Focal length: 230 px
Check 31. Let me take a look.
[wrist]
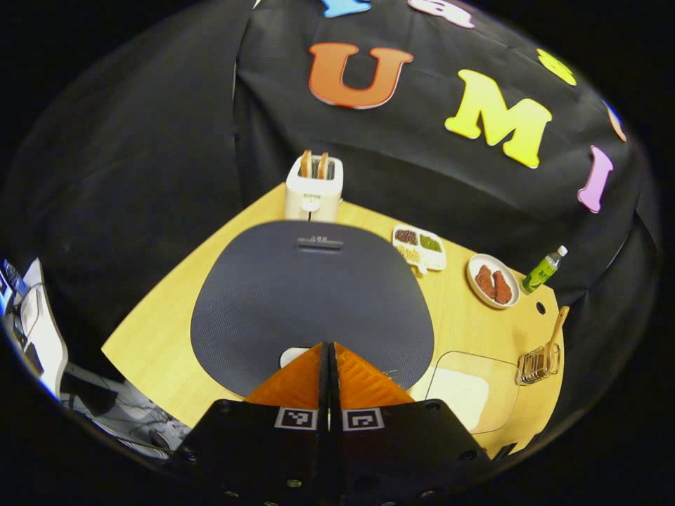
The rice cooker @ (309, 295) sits 8 inches from the camera.
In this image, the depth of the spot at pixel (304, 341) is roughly 7 inches.
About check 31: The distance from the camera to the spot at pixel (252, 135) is 26 inches.
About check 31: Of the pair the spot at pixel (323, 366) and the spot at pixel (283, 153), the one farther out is the spot at pixel (283, 153).
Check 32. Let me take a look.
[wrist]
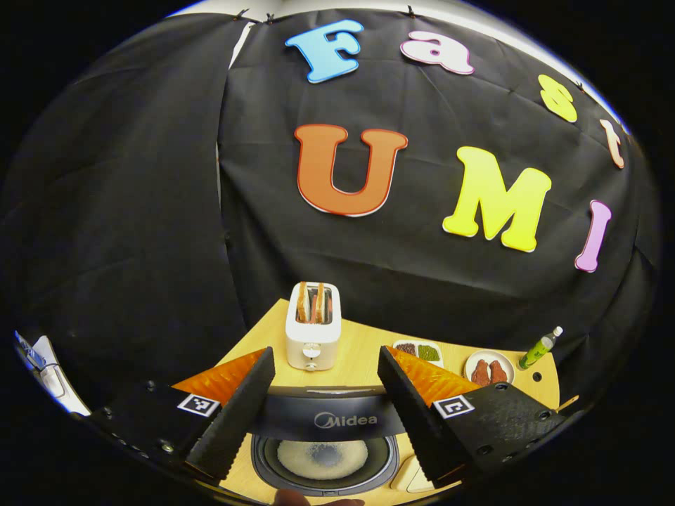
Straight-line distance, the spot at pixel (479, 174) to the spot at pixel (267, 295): 33 inches.
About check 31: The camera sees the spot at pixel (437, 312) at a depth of 16 inches.
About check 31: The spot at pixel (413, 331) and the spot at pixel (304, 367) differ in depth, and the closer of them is the spot at pixel (304, 367).
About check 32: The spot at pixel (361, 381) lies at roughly 17 inches from the camera.
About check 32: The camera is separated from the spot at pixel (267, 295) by 33 inches.
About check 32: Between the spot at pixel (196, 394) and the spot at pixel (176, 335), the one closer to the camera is the spot at pixel (196, 394).
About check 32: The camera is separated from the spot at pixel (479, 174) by 19 inches.
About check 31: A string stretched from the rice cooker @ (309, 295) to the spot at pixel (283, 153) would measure 27 inches.
